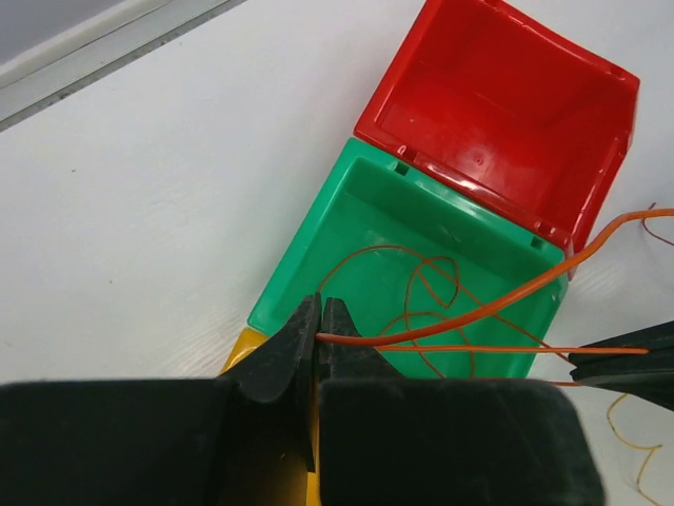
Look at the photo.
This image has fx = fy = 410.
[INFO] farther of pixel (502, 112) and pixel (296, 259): pixel (502, 112)
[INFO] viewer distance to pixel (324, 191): 9.0 inches
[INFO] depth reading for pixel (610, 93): 10.9 inches
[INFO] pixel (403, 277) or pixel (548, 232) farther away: pixel (403, 277)
